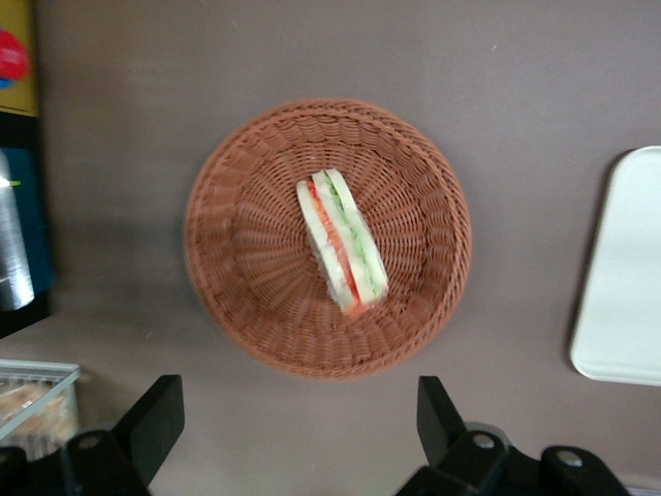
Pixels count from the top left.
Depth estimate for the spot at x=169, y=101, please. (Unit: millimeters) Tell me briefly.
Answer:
In this image, the depth of the spot at x=169, y=101 is roughly 440 millimeters.
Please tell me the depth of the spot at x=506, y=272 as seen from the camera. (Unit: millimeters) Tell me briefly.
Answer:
Relative to the camera, the spot at x=506, y=272 sits at a depth of 457 millimeters.
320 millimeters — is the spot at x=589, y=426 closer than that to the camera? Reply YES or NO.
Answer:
NO.
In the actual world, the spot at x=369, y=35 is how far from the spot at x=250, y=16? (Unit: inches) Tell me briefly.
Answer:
A string stretched from the spot at x=369, y=35 to the spot at x=250, y=16 would measure 4.9 inches.
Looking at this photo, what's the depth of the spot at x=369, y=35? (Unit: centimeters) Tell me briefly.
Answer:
From where the picture was taken, the spot at x=369, y=35 is about 40.9 centimeters away.
